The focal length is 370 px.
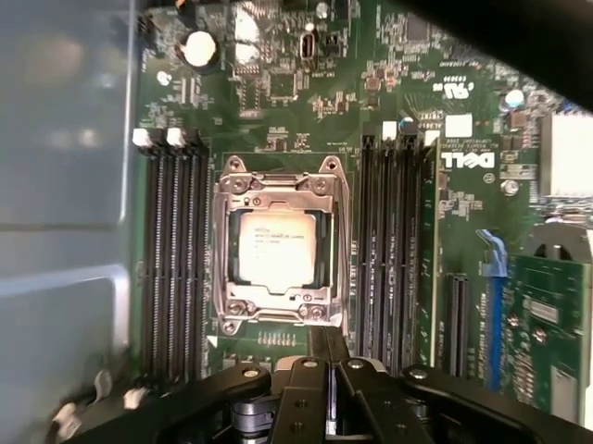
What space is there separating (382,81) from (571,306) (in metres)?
0.139

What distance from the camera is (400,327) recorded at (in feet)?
0.639

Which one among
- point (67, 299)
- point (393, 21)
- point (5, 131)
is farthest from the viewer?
point (393, 21)

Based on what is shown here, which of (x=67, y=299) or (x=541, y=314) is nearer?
(x=541, y=314)

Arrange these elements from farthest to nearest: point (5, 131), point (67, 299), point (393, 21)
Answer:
point (393, 21)
point (67, 299)
point (5, 131)

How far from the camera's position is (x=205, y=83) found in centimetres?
21.4

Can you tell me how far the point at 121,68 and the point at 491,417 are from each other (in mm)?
236

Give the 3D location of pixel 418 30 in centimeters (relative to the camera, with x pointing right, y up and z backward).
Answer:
(6.6, 10.6, -19.6)

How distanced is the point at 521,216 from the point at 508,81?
2.80 inches

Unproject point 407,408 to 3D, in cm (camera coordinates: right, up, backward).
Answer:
(2.6, -4.4, -8.7)

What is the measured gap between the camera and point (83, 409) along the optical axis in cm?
18.8

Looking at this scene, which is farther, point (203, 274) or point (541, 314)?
point (203, 274)

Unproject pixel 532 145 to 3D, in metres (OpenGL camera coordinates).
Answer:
(0.122, 0.042, -0.188)

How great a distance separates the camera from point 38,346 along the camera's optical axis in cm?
16.3

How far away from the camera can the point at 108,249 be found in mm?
202

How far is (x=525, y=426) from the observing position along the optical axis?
8.1 centimetres

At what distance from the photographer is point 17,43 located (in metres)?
0.144

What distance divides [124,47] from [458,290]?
23.0 centimetres

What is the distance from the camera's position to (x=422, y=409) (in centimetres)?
10.4

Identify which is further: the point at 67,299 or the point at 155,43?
the point at 155,43

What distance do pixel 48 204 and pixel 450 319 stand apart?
0.662 ft

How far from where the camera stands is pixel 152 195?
0.702 ft

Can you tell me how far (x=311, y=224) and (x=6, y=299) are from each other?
0.139 m
